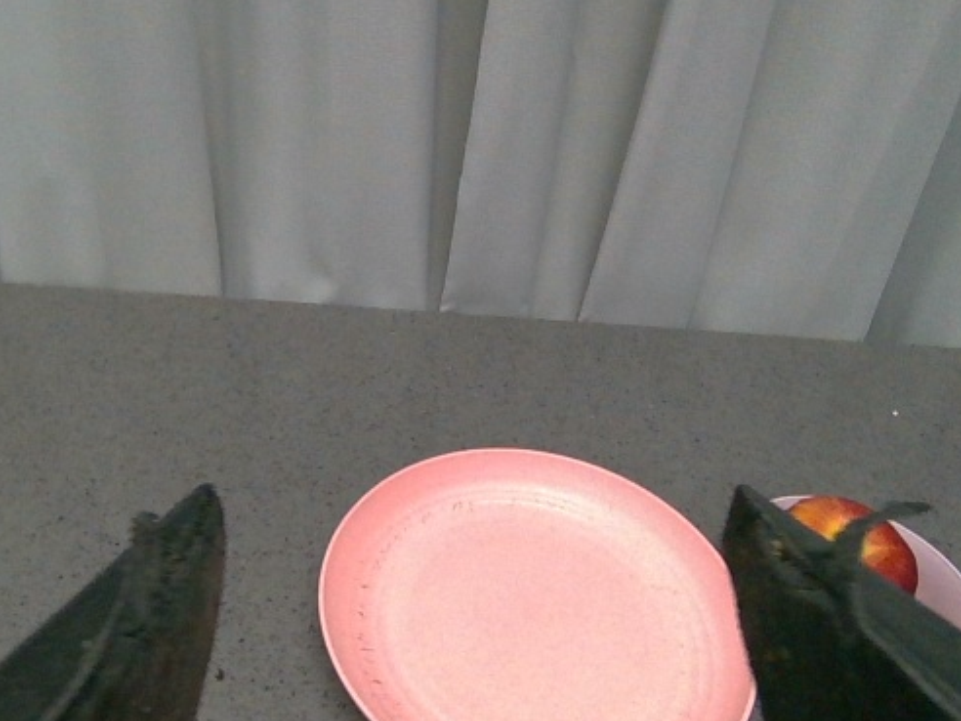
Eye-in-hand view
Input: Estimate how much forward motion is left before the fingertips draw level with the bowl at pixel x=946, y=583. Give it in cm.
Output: 22.6
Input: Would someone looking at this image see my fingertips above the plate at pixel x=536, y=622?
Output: yes
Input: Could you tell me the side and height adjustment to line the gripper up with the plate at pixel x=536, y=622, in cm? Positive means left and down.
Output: (-6.8, 26.5)
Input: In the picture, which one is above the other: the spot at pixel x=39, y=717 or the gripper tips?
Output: the gripper tips
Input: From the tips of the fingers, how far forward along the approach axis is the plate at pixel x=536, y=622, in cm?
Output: 21.9
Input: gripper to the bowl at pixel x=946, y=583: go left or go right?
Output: right
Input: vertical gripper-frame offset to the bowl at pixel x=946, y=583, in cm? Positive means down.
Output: 24.5
